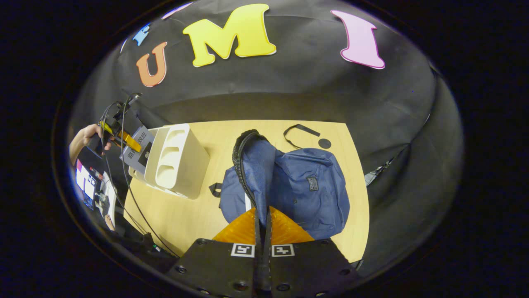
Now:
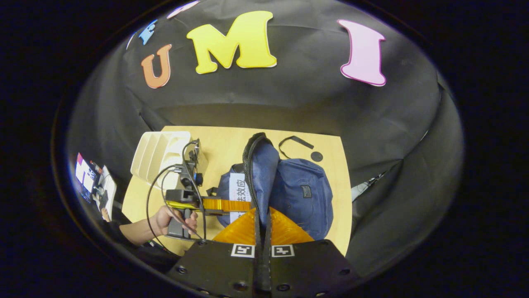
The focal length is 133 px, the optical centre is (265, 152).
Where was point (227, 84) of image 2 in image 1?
[226, 75]
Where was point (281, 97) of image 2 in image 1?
[282, 83]
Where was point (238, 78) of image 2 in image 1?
[237, 68]
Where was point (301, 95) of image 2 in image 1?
[303, 81]
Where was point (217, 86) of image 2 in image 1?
[216, 78]
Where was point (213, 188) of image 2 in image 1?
[216, 183]
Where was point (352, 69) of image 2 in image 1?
[352, 53]
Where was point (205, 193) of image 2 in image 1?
[207, 190]
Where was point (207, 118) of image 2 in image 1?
[206, 113]
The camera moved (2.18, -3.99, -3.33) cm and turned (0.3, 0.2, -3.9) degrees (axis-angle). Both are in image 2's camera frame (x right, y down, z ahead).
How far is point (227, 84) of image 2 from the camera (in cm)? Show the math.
Same point in image 1: (226, 75)
Lens distortion: too large to triangulate
Estimated depth ≈ 46.2 cm
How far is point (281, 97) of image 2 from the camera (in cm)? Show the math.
Same point in image 1: (282, 83)
Lens distortion: too large to triangulate
Estimated depth ≈ 46.2 cm
